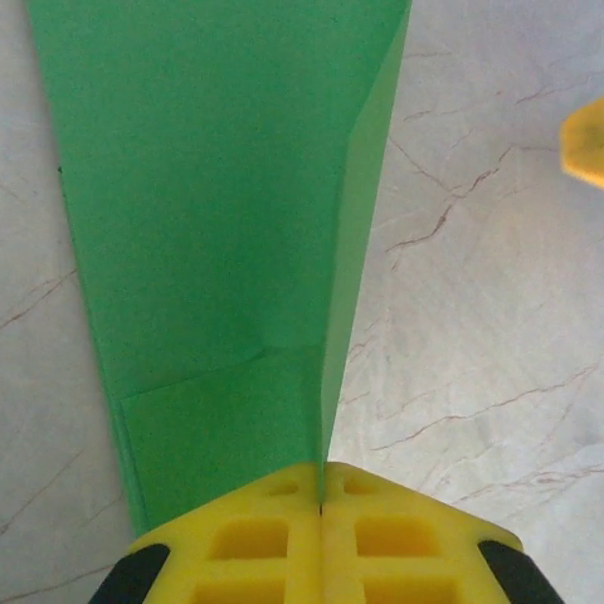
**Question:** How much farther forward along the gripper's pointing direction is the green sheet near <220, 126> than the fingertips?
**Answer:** 0.048 metres.

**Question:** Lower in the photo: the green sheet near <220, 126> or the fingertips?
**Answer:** The fingertips.

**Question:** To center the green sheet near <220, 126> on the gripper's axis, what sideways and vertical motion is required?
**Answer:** Left 0.022 metres, up 0.060 metres.

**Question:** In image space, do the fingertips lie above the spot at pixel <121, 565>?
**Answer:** Yes.

